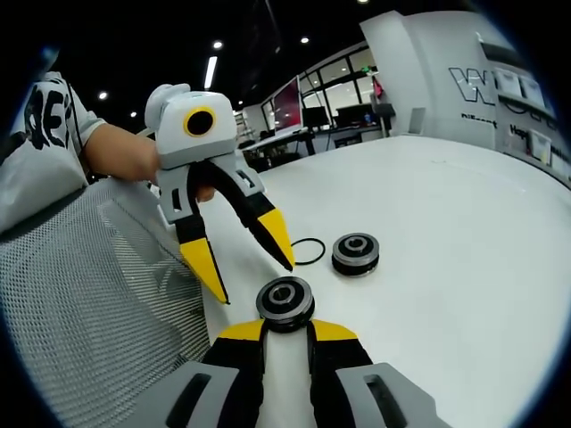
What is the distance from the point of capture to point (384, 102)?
6.029 ft

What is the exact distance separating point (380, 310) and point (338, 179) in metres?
0.32

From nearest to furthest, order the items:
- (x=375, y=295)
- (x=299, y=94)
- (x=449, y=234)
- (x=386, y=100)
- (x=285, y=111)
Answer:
(x=375, y=295) < (x=449, y=234) < (x=299, y=94) < (x=285, y=111) < (x=386, y=100)

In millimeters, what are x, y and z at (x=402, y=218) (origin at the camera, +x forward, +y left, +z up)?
(206, -145, 12)

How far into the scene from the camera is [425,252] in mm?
146

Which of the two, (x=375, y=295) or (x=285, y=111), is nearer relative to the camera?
(x=375, y=295)

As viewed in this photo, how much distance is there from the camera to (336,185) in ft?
1.18

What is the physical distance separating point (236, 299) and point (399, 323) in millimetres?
138

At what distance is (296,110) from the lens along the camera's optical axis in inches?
26.61

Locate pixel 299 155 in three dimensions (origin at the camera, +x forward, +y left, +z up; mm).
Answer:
(2279, -146, 913)

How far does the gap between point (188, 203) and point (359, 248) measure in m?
0.14

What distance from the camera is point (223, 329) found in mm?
133

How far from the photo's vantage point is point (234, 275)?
0.19m

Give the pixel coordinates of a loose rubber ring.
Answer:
(308, 251)

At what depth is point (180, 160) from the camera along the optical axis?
0.14 m

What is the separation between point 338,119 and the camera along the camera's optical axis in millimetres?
2402

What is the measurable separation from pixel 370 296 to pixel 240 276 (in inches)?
5.07

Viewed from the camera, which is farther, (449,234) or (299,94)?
(299,94)
